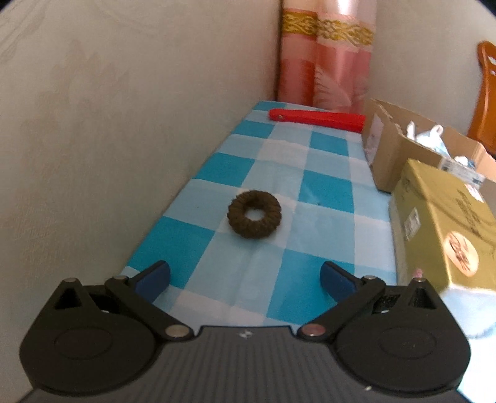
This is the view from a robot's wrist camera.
Which is closer to where the photo was taken from, the cardboard box at pixel (x=443, y=225) or the dark brown knitted hair scrunchie at pixel (x=254, y=199)? Return JSON. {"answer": "cardboard box"}
